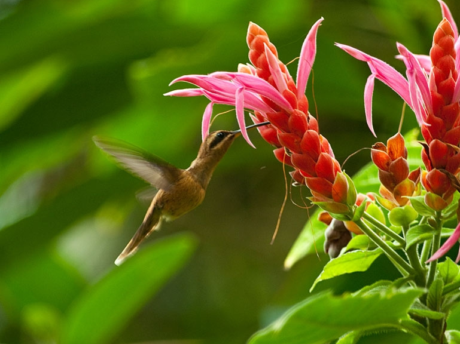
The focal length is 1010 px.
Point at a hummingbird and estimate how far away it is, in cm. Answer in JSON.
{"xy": [169, 179], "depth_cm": 56.2}
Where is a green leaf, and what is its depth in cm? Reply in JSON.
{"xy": [332, 318], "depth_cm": 40.0}
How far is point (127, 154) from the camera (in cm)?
55.3
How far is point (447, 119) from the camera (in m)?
0.434
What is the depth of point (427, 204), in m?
0.434
